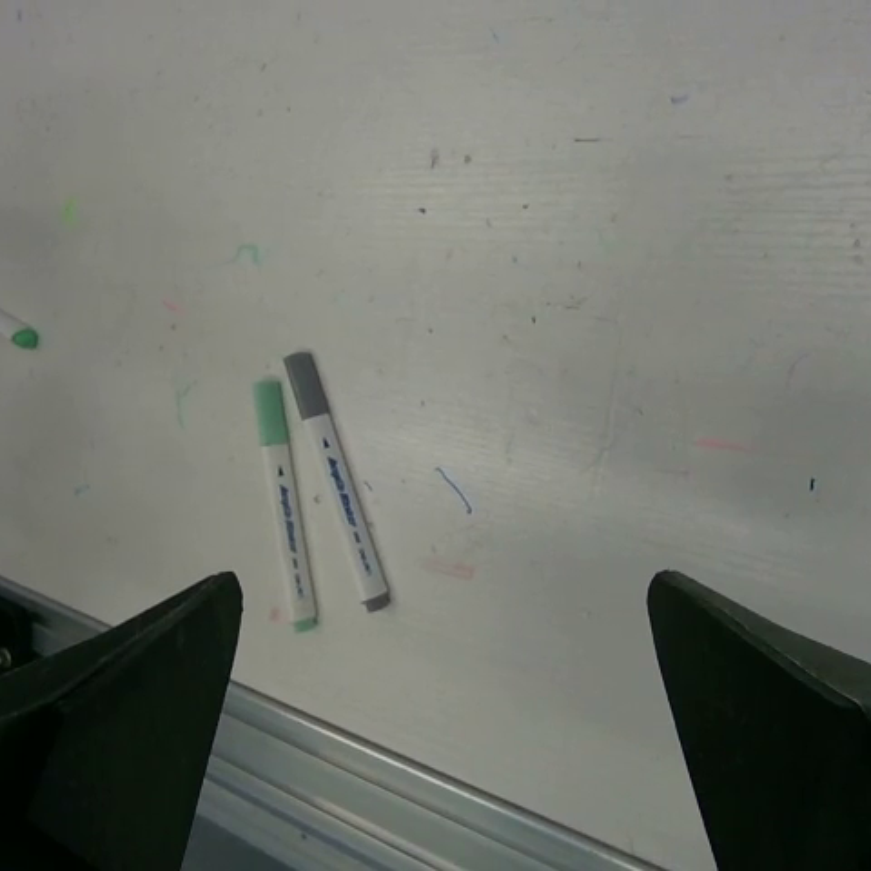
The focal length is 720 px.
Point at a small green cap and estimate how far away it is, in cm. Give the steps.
Pixel: (267, 391)
Edge pixels: (265, 379), (275, 444)
Size in the image = sqrt((275 - 265)^2 + (444 - 379)^2) = 66 px
Physical size: about 3.1 cm
Distance = focal length * physical size / size in the image = 720 * 3.1 / 66 = 33.8 cm
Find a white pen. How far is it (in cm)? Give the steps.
Pixel: (300, 363)
Edge pixels: (296, 352), (378, 608)
Size in the image = sqrt((378 - 296)^2 + (608 - 352)^2) = 269 px
Physical size: about 12.2 cm
Distance = focal length * physical size / size in the image = 720 * 12.2 / 269 = 32.7 cm
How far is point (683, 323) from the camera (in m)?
0.247
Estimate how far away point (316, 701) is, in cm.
36.0
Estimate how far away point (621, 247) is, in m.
0.253
